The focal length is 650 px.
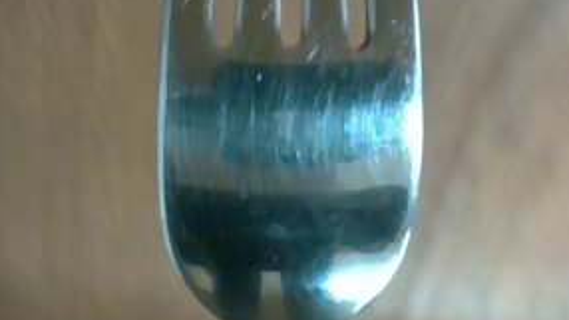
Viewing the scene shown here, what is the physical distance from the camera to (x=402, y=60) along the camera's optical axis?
8.0 cm

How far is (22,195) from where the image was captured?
0.539ft

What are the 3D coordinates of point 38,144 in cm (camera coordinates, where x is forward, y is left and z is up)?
(15.8, 6.0, 0.4)

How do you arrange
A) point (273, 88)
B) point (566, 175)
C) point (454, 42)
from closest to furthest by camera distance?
point (273, 88), point (454, 42), point (566, 175)

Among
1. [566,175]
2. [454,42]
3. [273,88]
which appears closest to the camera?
[273,88]

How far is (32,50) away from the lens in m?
0.147

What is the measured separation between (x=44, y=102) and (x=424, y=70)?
9.3 cm

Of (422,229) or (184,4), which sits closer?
(184,4)

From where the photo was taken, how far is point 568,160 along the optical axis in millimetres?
180

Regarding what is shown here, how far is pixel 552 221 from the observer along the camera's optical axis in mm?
190

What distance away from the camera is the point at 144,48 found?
0.493ft

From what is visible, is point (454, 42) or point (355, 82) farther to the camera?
point (454, 42)

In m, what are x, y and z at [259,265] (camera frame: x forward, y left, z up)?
(0.083, 0.003, -0.014)

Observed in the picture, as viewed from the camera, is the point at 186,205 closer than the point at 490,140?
Yes

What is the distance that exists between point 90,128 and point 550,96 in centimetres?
11.7

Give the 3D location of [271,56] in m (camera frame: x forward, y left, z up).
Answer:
(0.079, 0.002, 0.012)

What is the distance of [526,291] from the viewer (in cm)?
20.3

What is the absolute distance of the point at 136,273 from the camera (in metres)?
0.181

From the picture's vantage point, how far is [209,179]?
0.081 m

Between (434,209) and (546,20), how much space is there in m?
0.057

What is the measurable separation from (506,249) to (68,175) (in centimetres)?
12.7

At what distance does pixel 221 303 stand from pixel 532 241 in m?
0.135

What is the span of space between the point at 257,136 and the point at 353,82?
1.3cm
